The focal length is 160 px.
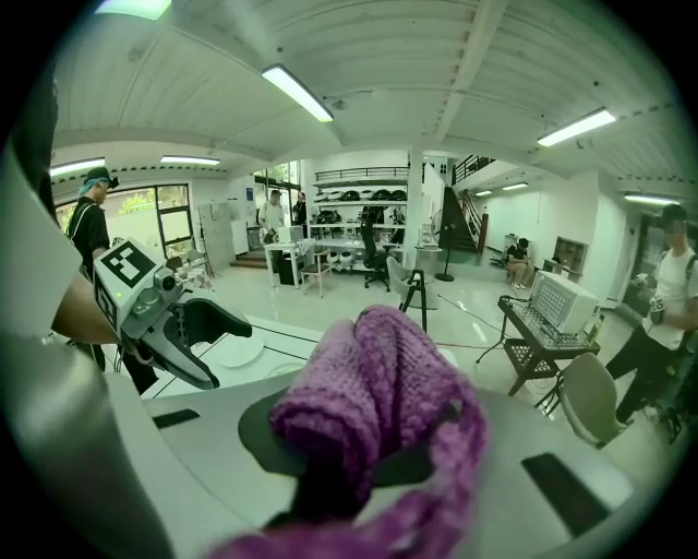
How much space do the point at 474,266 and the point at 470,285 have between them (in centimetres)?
87.7

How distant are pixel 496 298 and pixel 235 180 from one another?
7.887 m

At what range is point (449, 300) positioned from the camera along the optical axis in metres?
2.434

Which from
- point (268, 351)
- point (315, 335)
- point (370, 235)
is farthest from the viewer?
point (370, 235)

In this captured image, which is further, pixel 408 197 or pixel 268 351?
pixel 408 197

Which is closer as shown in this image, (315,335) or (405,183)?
(315,335)

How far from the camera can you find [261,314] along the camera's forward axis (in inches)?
85.68

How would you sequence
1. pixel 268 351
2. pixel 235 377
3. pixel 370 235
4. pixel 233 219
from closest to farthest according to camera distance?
pixel 235 377
pixel 268 351
pixel 370 235
pixel 233 219

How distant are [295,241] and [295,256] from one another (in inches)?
11.65

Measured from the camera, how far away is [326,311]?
7.374ft

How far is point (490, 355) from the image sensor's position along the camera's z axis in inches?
52.34

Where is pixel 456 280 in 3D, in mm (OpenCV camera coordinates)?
(2280, -84, 3265)

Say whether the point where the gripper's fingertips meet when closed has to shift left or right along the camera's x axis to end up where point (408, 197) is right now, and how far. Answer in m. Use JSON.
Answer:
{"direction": "right", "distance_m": 1.090}

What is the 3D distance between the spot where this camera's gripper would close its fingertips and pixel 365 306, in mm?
2278

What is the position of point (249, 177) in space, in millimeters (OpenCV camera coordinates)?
(-3852, -3987, 4966)

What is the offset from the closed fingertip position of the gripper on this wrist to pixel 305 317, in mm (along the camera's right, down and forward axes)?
(-611, 393, 2035)

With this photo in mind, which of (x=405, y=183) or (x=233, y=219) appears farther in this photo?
(x=233, y=219)

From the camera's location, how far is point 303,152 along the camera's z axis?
10.740 feet

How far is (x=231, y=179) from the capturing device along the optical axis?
410.0 cm

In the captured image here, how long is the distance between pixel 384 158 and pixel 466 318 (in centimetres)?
890.9

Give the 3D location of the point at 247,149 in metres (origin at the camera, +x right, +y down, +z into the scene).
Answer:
(-2.361, -3.031, 2.722)

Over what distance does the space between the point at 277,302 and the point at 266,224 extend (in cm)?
151.5

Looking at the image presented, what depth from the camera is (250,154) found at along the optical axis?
2848 millimetres

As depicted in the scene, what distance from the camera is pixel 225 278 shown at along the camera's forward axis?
11.732 ft

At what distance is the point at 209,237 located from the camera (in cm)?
371.8

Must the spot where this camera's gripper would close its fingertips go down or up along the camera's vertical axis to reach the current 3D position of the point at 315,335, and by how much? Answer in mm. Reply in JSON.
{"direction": "down", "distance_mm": 126}

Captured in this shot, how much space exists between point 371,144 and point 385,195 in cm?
135.4
